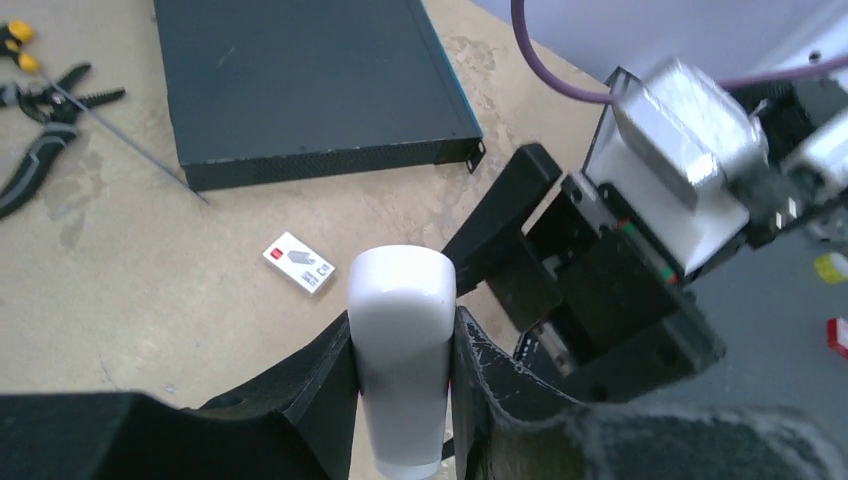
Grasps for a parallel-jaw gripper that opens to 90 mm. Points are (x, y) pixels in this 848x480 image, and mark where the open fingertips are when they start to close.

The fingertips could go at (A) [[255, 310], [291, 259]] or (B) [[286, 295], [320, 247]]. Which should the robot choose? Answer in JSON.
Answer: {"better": "B", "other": "finger_hits_object"}

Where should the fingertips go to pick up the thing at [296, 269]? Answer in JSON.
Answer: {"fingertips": [[278, 289], [318, 247]]}

